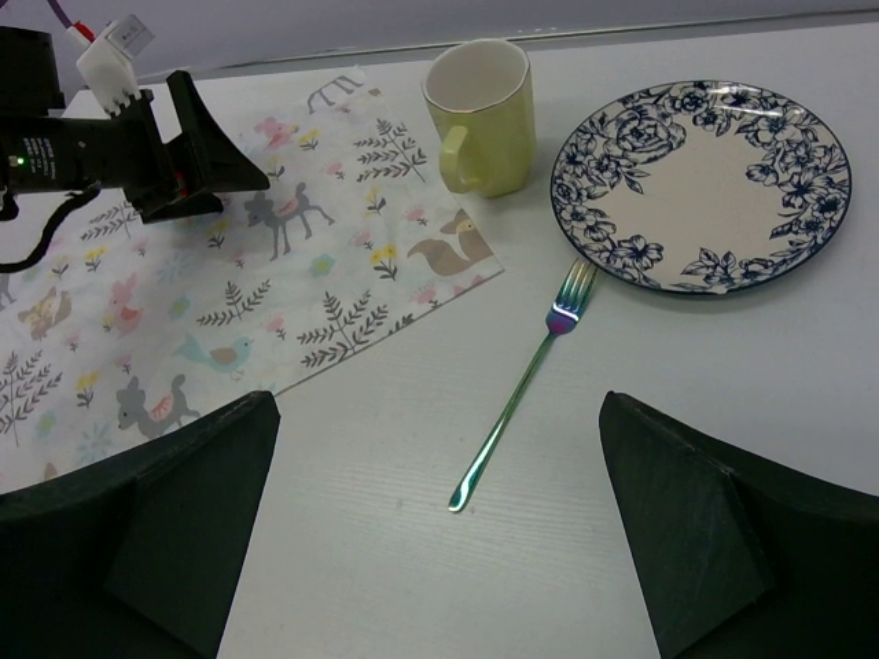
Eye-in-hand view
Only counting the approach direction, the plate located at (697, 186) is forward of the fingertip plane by 286 millimetres.
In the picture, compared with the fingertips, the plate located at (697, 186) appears higher.
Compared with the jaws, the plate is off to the right.
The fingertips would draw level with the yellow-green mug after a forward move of 343 millimetres.
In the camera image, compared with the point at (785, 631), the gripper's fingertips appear higher.
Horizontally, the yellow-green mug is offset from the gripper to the right.
